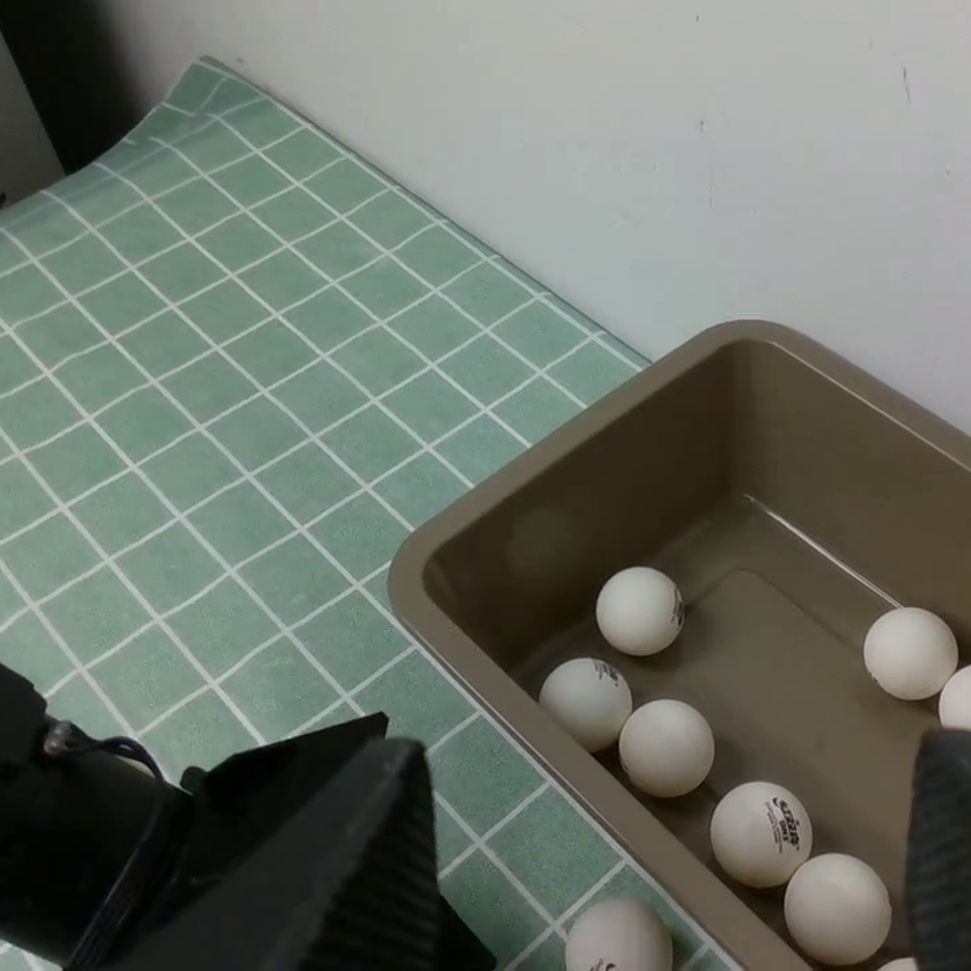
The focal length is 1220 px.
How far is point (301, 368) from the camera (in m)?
0.71
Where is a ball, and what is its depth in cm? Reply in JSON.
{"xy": [762, 827], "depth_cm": 48.8}
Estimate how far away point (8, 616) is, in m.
0.60
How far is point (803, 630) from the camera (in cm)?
59.3
